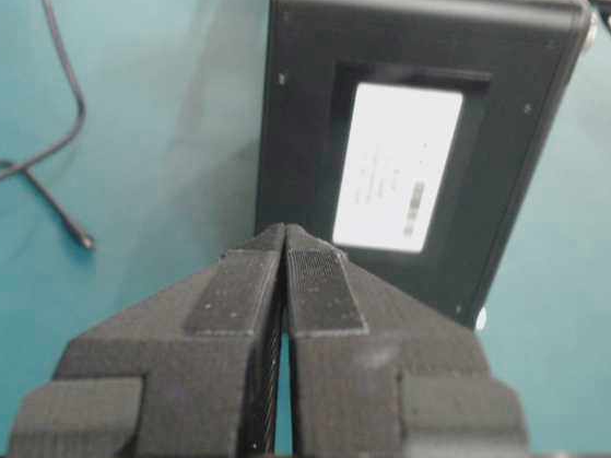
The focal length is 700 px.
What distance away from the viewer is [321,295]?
0.106m

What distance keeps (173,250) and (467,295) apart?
0.179m

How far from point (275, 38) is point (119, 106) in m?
0.310

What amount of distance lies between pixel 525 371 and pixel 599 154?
0.812ft

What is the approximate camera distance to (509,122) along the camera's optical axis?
280mm

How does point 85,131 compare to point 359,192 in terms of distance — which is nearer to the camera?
point 359,192

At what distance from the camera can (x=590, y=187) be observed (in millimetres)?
509

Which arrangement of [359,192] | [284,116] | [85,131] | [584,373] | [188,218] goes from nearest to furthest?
[284,116], [359,192], [584,373], [188,218], [85,131]

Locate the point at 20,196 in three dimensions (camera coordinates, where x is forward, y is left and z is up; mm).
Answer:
(449, 185, 21)

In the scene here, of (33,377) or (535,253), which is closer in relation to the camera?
(33,377)

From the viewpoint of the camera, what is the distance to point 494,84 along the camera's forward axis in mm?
270

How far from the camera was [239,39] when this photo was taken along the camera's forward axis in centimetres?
64.7

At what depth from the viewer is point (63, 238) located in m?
0.422

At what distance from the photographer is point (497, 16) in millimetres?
255

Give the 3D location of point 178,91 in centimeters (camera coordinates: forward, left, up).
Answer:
(56.7, 10.4, 11.3)

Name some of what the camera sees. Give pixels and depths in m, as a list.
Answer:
- labelled end wall (304, 91): 0.276 m

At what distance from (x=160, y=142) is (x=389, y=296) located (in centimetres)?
42.6

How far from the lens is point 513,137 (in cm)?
28.5
